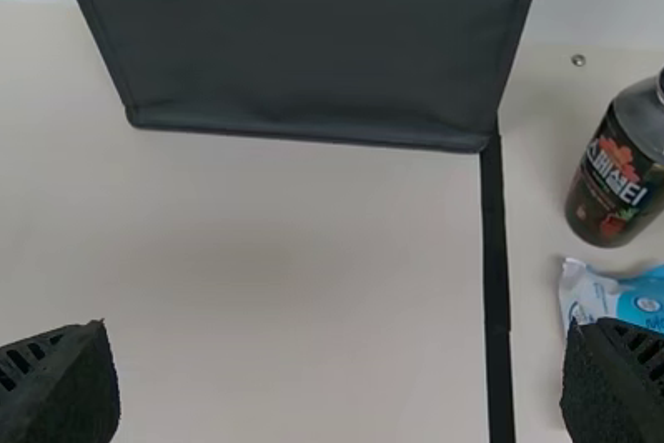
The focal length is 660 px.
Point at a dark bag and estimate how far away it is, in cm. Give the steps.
Position in the image: (313, 19)
Opposite edges: (90, 24), (521, 24)
Size in pixels = 521 - 90 = 431 px
Real size ≈ 28.4 cm
Distance = focal length · real size / size in pixels = 660 · 28.4 / 431 = 43.5 cm
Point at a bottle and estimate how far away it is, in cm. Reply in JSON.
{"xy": [661, 130], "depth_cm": 40.2}
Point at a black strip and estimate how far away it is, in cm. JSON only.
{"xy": [491, 165], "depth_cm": 53.7}
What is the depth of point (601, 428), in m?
0.098
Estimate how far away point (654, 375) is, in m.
0.097
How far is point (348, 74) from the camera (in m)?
0.471
